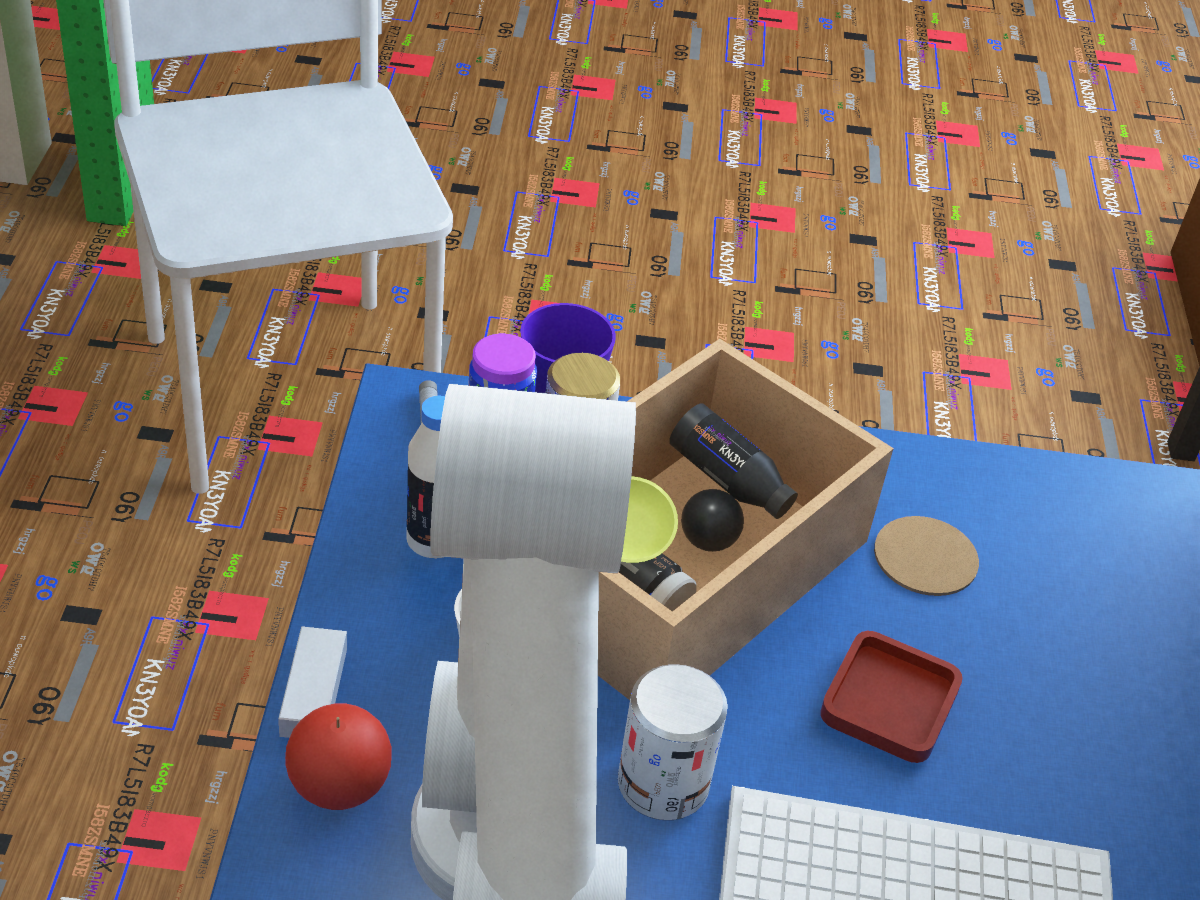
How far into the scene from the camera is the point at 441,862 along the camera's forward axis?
127.7cm

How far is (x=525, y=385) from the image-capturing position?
5.006ft

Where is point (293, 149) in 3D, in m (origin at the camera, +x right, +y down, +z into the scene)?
(-0.471, -0.462, 2.658)

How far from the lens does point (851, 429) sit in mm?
1538

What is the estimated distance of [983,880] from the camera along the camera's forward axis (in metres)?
1.332

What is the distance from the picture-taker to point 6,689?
8.001 feet

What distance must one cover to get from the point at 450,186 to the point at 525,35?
0.613 metres

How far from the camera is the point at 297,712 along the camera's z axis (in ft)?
4.514

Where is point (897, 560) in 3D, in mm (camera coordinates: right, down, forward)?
(273, 101, 1588)

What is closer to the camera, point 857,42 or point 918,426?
point 918,426

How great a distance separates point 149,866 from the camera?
2.255m

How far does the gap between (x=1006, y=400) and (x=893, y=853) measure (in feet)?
6.125

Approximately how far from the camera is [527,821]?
3.666ft

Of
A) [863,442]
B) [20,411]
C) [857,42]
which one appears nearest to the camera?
[863,442]

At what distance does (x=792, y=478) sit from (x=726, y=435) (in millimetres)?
102

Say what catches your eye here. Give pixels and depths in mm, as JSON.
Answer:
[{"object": "can", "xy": [671, 741], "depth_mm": 1289}, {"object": "coaster", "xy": [926, 555], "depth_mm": 1596}]

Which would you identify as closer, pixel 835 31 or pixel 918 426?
pixel 918 426

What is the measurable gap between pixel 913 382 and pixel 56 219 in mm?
1610
